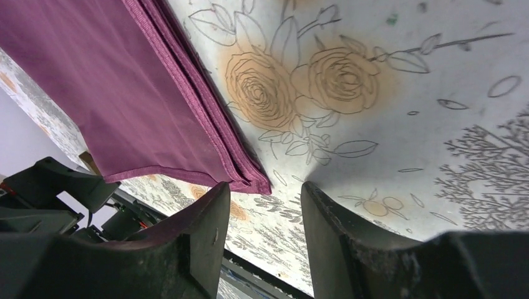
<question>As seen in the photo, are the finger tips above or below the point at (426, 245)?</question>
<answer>above</answer>
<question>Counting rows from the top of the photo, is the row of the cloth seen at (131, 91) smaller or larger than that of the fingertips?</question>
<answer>smaller</answer>
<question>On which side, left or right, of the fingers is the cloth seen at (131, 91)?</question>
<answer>left</answer>
